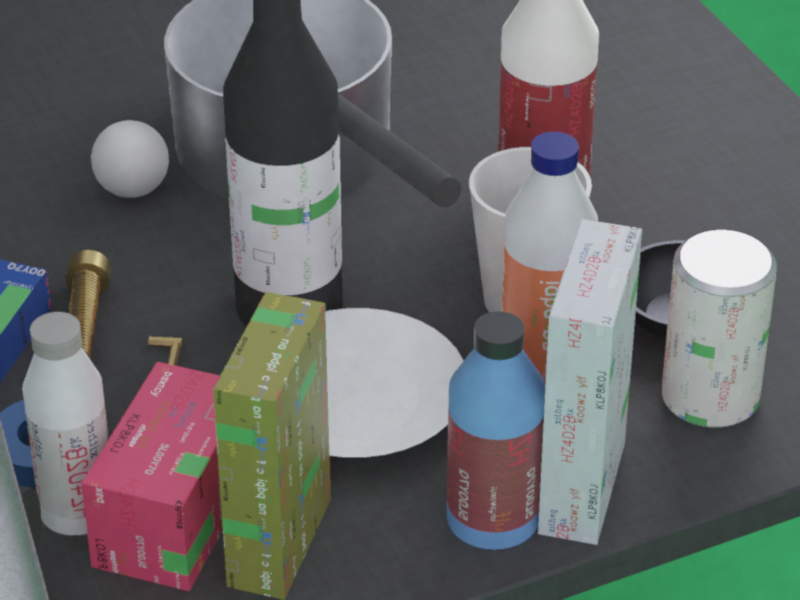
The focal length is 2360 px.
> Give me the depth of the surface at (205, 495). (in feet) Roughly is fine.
5 feet.
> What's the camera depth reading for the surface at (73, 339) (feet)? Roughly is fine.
5 feet.
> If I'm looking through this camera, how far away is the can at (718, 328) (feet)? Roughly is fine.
5 feet.
